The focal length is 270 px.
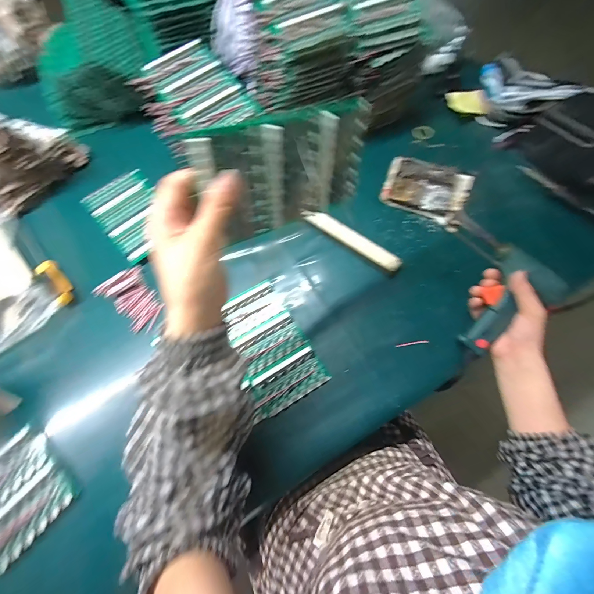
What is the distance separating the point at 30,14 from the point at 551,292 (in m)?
1.073

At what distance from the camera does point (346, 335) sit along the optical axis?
0.431 metres

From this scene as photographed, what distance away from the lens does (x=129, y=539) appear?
22.5cm

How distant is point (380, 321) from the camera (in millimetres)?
446

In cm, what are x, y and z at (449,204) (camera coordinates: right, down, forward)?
(28.4, -17.1, 50.9)

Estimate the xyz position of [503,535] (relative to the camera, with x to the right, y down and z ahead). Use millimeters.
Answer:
(164, 189, 218)

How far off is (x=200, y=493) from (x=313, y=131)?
1.124 ft

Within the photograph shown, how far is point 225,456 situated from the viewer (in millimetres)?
261

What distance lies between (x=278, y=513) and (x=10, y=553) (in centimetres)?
31.1

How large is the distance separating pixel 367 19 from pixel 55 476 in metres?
0.792

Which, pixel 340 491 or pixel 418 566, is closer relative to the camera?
pixel 418 566

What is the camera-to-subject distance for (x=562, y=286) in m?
0.347

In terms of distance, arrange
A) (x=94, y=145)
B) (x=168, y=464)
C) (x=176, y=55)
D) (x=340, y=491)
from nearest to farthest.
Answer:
1. (x=168, y=464)
2. (x=340, y=491)
3. (x=176, y=55)
4. (x=94, y=145)

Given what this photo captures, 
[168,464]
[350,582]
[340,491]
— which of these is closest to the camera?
[350,582]

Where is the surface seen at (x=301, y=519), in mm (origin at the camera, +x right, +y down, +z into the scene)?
(6, 292, 360)

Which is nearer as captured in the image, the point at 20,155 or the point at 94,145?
the point at 20,155

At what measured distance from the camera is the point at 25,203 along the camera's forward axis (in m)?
0.506

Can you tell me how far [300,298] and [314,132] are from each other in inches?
9.78

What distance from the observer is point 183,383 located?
0.224m

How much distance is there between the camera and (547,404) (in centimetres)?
34.9

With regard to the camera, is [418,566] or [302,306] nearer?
[418,566]

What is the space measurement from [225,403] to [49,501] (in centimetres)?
30.4

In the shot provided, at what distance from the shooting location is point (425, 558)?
0.681 ft
